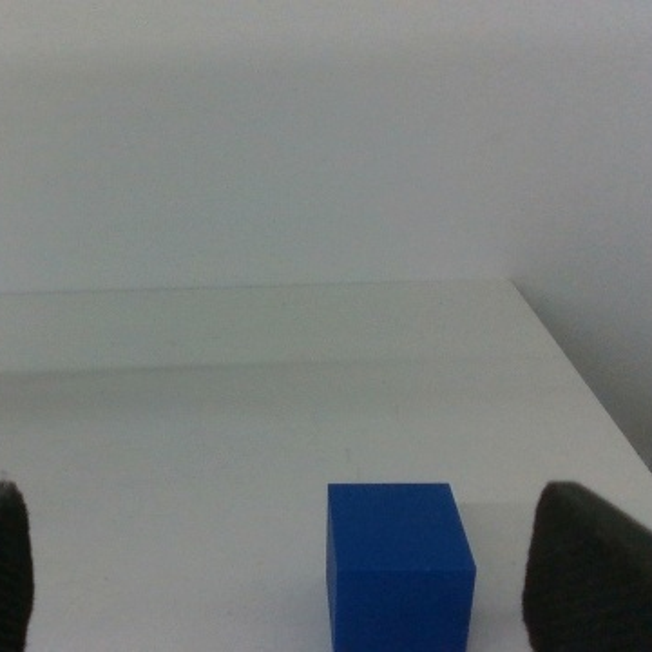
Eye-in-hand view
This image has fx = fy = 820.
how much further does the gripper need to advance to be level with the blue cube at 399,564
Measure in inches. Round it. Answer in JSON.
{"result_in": 6}

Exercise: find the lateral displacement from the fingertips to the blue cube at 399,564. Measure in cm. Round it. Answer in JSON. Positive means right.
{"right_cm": 5}

